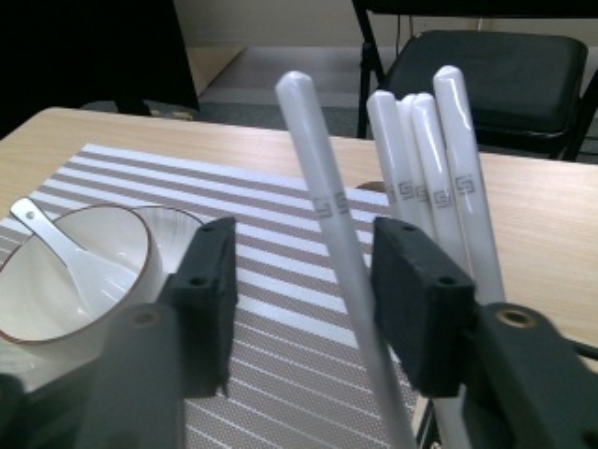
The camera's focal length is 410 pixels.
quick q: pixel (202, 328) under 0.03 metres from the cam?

No

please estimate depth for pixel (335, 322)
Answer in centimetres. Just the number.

29.1

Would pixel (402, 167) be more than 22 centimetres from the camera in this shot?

No

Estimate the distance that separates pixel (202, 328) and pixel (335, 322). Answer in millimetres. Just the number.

228

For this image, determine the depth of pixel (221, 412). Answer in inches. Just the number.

10.2

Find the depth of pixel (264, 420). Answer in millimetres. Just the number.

253

